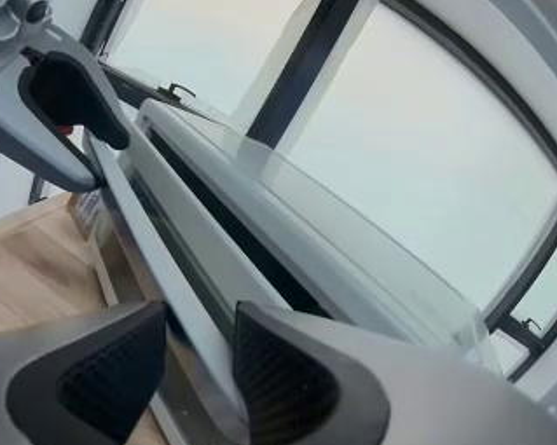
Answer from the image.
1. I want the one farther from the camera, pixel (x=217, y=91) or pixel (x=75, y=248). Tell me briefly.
Pixel (x=217, y=91) is the farther one.
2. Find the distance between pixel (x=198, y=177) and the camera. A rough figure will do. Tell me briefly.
The camera is 21 cm from pixel (x=198, y=177).
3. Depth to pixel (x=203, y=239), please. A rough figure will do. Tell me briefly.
Looks like 14 cm.
